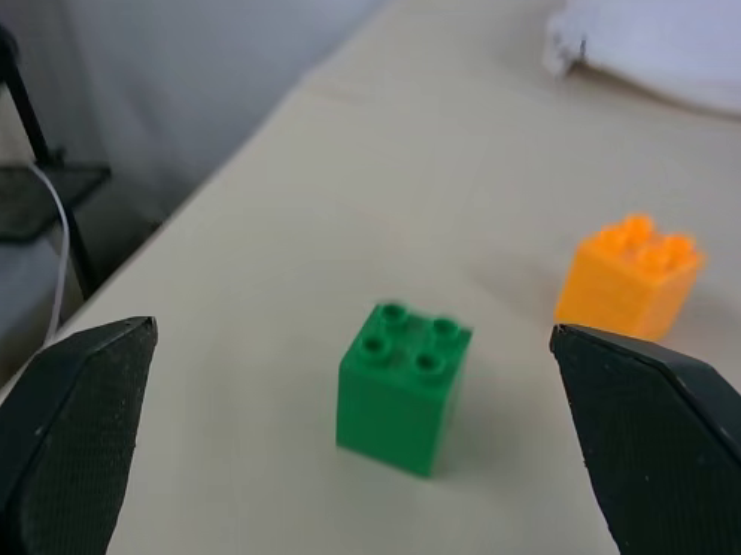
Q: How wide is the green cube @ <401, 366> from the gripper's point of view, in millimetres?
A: Around 34 mm
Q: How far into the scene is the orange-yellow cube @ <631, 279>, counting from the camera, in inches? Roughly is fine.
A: Around 8 in
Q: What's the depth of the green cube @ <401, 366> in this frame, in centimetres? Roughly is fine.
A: Around 17 cm
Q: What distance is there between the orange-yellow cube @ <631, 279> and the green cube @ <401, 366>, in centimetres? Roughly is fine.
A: Around 10 cm
